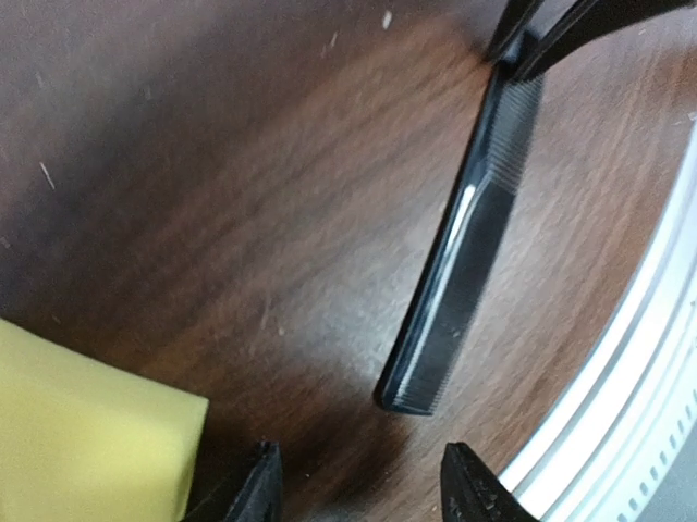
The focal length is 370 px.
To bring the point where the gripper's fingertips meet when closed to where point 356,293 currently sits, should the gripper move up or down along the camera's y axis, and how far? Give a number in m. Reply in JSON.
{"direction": "up", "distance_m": 0.047}

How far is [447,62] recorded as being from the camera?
121mm

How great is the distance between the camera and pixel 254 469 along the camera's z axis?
75 millimetres

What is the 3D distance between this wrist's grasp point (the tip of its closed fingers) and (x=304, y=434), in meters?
0.023

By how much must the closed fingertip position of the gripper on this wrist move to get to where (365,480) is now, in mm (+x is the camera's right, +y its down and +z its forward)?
(1, 18, 18)

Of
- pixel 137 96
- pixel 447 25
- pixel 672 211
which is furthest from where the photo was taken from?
pixel 672 211

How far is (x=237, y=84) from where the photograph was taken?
104mm

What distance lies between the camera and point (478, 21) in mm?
126

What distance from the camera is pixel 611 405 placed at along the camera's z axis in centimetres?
13.6

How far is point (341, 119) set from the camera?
111 mm

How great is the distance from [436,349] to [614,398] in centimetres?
10.3

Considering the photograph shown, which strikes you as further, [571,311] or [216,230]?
[571,311]

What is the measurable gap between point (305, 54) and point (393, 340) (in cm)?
10.0

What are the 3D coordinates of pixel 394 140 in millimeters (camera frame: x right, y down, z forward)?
(12, -43, 115)

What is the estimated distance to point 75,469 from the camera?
0.064 m

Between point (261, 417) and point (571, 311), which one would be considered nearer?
point (261, 417)

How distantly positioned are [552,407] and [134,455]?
0.146 meters

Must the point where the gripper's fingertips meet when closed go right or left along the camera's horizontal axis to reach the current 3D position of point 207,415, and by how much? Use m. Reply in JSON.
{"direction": "left", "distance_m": 0.047}

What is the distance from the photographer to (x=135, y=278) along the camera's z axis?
0.316ft

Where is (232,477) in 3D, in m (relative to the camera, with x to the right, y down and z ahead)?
(-0.028, 0.047, 0.071)

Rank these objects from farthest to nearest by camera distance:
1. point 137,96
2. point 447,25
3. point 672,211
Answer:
point 672,211 > point 447,25 > point 137,96

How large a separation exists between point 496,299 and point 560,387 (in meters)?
0.052

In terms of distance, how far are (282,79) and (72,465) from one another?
0.423 feet

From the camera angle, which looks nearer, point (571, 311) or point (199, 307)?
point (199, 307)

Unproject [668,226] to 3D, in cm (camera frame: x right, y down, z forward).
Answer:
(17.0, -2.5, 15.0)

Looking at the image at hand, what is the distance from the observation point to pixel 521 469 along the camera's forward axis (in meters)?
0.125
